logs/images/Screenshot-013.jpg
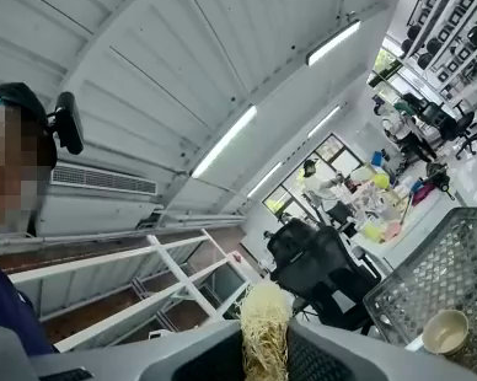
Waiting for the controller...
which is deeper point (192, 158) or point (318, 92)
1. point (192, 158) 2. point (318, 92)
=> 2.
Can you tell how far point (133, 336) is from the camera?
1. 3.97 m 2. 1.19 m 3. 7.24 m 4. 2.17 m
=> 2.
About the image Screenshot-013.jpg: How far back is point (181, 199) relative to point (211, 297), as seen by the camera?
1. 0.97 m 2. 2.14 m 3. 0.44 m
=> 1.
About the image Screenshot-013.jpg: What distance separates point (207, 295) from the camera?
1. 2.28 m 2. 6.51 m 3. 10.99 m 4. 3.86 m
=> 1.
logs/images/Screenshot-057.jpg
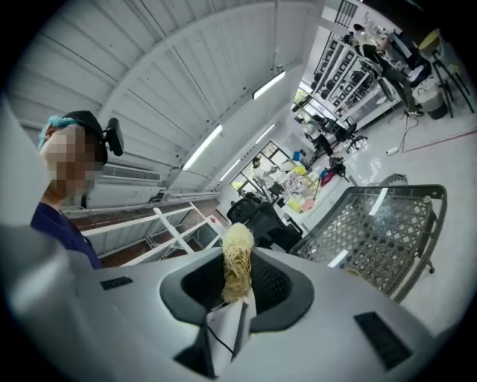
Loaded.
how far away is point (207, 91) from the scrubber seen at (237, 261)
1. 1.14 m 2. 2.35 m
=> 2.
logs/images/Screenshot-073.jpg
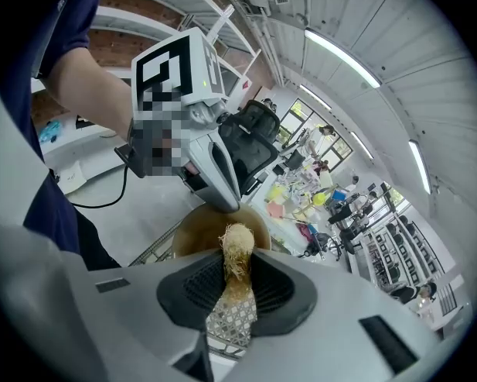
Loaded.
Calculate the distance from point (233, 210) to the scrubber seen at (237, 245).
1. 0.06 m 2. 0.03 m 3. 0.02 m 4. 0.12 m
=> 1.
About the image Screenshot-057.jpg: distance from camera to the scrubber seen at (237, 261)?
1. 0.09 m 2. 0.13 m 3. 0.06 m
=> 1.
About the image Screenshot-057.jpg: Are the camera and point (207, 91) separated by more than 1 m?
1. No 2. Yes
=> 2.
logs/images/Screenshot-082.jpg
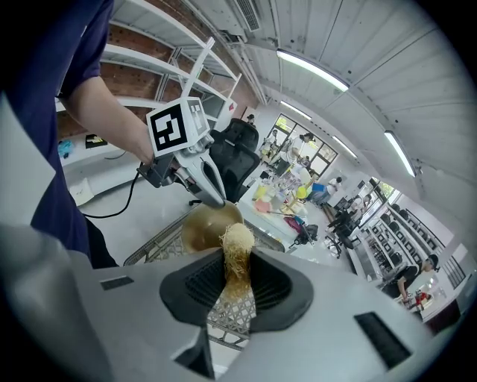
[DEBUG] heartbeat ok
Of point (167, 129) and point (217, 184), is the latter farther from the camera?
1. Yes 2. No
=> 1.
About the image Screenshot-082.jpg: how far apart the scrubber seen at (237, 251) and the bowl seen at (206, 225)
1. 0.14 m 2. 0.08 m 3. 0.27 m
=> 1.
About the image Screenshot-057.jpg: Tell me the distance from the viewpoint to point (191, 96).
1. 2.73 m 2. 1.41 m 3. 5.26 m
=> 2.
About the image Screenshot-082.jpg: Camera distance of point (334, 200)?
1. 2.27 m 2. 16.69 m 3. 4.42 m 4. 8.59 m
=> 3.
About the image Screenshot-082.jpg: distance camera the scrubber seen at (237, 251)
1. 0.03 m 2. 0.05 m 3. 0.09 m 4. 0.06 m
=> 3.
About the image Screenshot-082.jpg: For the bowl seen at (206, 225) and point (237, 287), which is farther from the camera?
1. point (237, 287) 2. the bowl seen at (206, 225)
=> 2.
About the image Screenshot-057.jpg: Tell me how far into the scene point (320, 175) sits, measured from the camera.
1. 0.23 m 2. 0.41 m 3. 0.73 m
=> 3.
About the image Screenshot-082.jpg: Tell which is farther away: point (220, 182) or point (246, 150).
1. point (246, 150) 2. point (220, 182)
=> 1.
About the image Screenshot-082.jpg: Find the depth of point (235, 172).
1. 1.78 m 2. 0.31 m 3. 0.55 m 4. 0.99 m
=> 4.
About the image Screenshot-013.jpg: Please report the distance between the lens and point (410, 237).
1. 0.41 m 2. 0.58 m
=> 2.
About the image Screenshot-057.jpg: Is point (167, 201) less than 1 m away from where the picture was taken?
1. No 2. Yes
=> 1.
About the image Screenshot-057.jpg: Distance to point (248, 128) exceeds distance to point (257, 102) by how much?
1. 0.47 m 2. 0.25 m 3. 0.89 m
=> 3.
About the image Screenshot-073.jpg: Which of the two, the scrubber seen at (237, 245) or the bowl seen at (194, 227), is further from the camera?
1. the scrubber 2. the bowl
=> 2.
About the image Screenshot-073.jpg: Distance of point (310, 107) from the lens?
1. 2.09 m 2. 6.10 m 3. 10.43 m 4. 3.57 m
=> 4.
